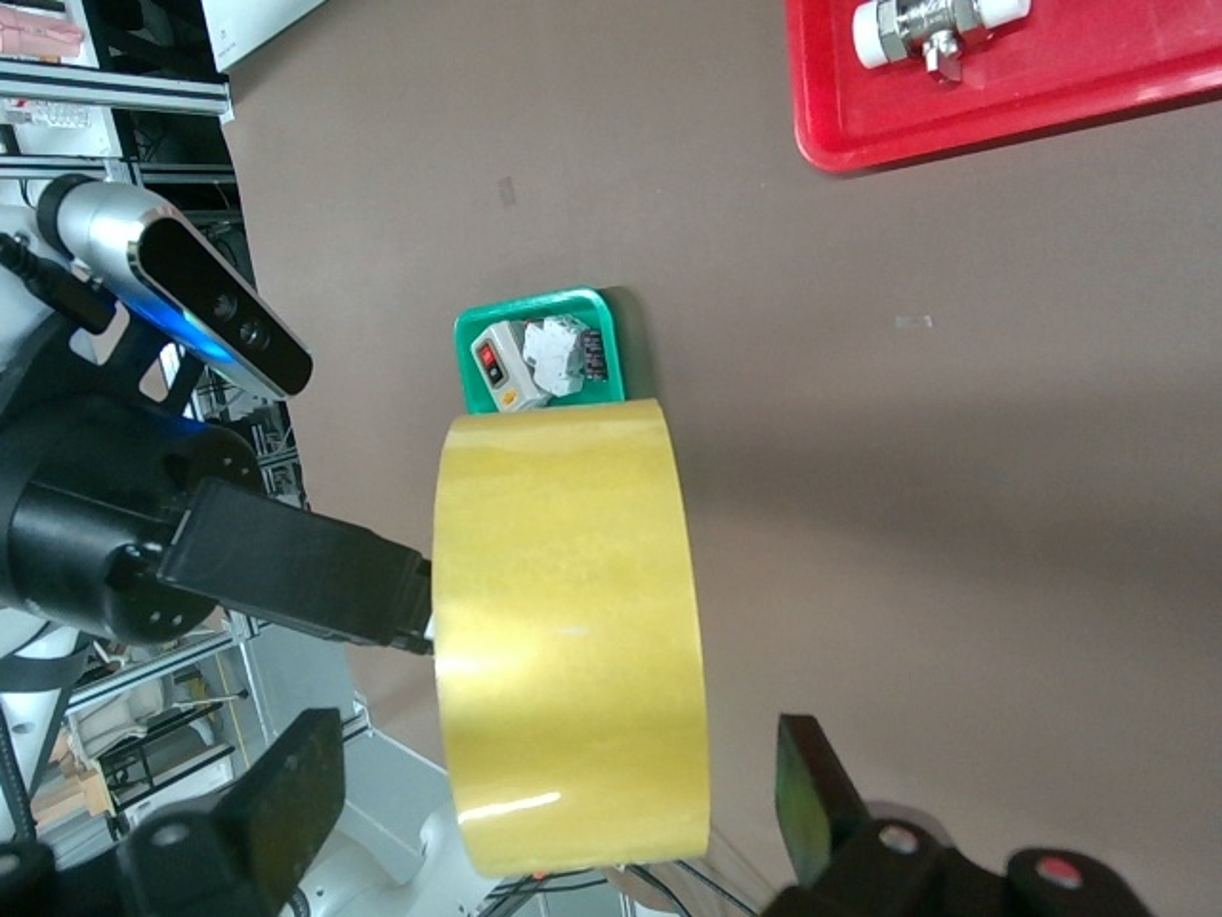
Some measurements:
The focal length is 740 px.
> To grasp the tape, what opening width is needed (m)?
0.047 m
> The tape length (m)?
0.095 m
